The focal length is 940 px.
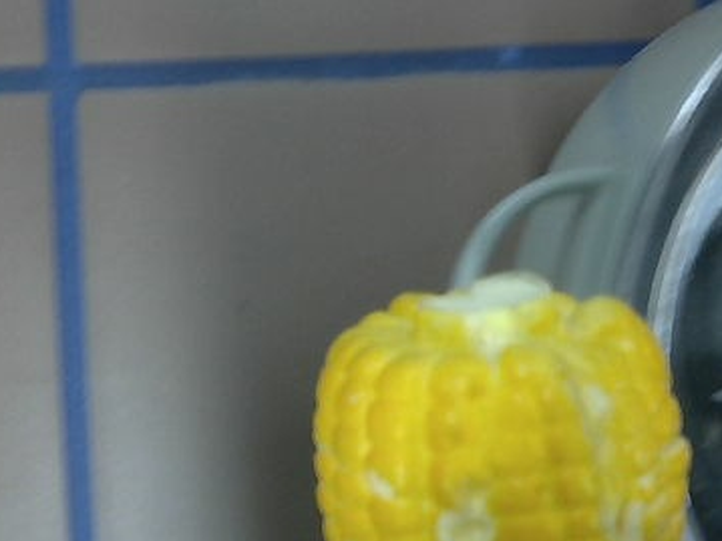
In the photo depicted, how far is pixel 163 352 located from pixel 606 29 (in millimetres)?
201

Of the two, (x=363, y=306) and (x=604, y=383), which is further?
(x=363, y=306)

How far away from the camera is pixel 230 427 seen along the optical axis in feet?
1.147

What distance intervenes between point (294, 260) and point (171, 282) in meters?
0.045

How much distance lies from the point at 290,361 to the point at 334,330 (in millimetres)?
20

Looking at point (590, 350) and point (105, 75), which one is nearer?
point (590, 350)

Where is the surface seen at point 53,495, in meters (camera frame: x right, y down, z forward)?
(-0.111, 0.082, 0.351)

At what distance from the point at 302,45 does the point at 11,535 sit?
0.207 metres

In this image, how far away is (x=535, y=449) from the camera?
0.114m

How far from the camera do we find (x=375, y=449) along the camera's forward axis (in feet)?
0.392

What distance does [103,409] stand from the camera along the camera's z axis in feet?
1.147

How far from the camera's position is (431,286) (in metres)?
0.347

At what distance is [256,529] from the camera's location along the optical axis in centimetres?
35.1

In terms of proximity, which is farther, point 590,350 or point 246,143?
point 246,143

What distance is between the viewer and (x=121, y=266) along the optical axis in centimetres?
34.6

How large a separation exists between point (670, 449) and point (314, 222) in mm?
233

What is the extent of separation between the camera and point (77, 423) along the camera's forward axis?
350 mm

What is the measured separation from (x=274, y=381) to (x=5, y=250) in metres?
0.106

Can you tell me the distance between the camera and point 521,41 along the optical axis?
343 millimetres

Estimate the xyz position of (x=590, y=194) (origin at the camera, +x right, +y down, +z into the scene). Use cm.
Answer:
(6.6, -2.2, 26.7)

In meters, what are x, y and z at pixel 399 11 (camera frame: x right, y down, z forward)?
(0.014, -0.094, 0.342)
